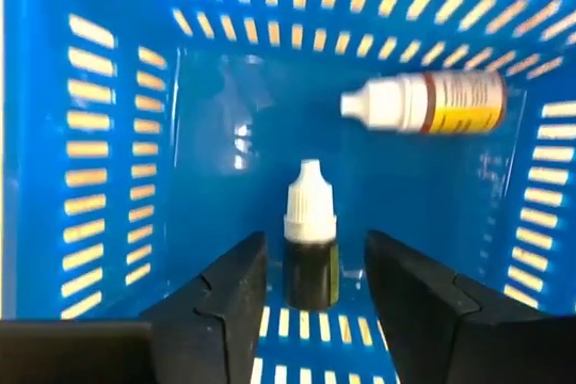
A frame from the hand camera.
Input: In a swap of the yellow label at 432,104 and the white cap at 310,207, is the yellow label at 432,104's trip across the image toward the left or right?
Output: left
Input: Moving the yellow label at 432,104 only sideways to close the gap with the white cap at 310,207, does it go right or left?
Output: left
